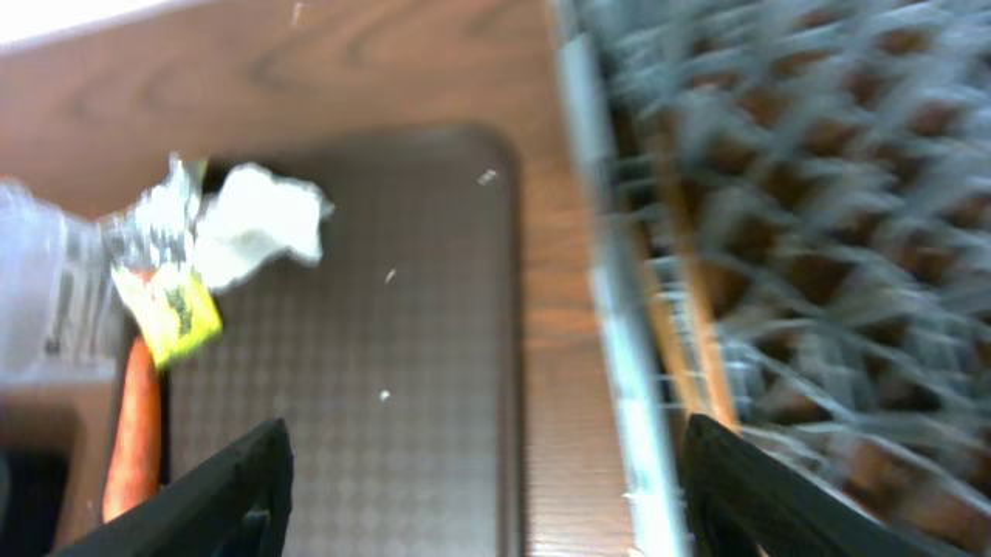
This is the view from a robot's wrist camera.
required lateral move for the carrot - Left.
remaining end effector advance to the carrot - 18.2 centimeters.
